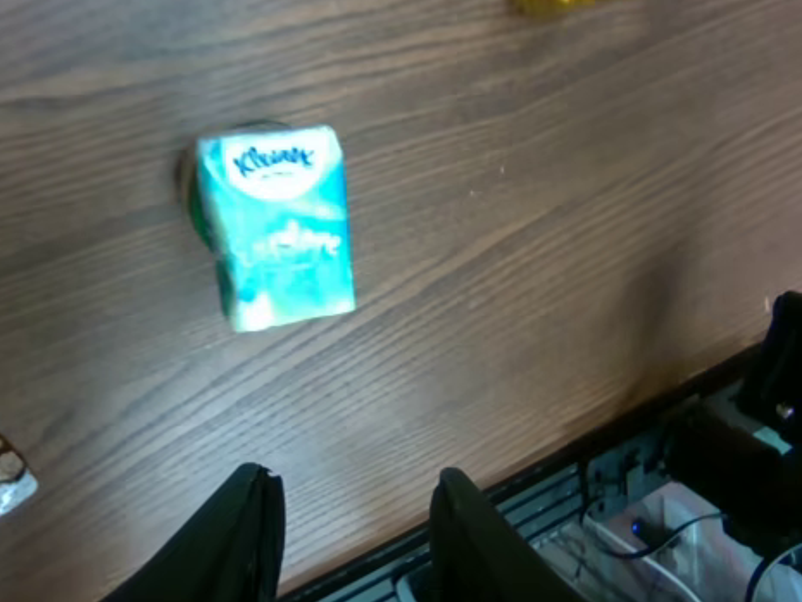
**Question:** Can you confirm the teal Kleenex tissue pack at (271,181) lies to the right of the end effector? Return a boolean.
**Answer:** False

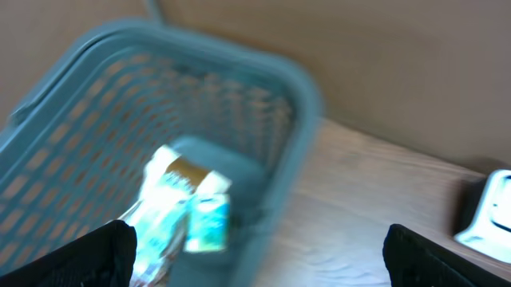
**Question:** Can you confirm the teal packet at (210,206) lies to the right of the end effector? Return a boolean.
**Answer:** False

